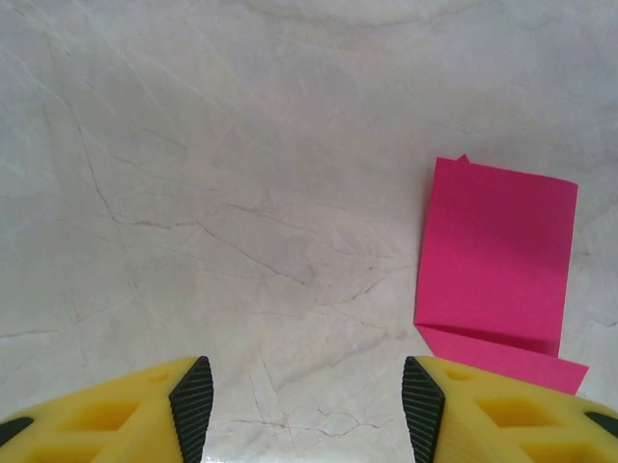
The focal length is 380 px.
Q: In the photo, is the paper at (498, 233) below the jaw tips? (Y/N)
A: N
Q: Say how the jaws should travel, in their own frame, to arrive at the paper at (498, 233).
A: 11.9 cm right, 3.0 cm down and 14.0 cm forward
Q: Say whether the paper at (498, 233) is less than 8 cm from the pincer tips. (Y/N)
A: N
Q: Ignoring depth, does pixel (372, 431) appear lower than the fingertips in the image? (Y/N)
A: Y
